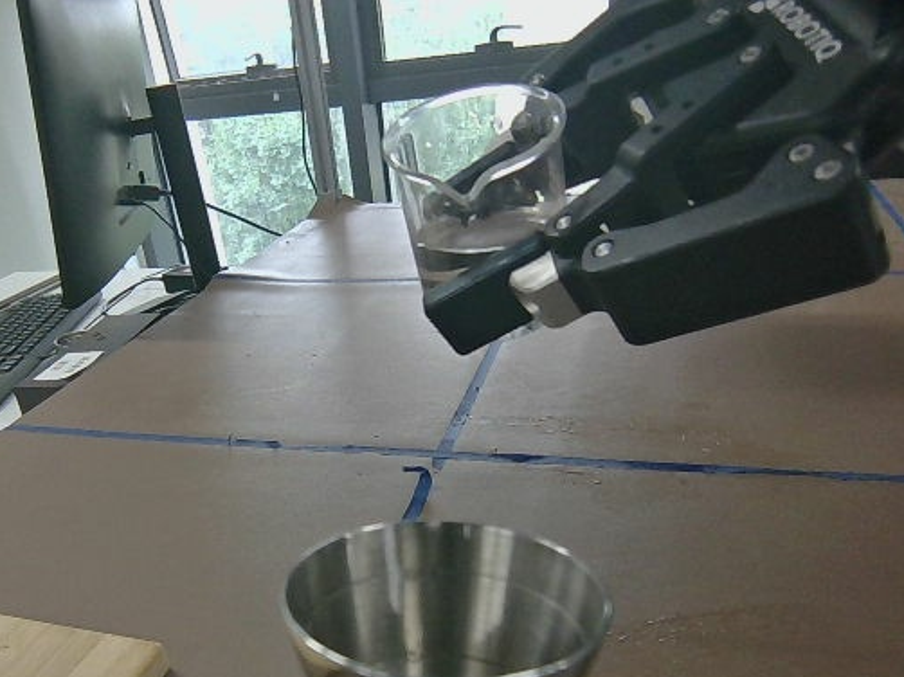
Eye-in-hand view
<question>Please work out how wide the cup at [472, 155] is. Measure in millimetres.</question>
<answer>45 mm.</answer>
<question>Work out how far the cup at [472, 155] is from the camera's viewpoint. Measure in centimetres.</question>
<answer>23.1 cm.</answer>
